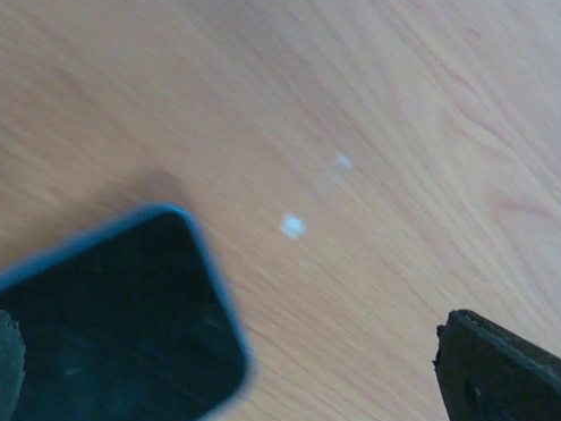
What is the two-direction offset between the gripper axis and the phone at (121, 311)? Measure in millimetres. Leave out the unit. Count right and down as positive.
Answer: (-34, 26)
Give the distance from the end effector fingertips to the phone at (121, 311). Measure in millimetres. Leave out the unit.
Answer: 56
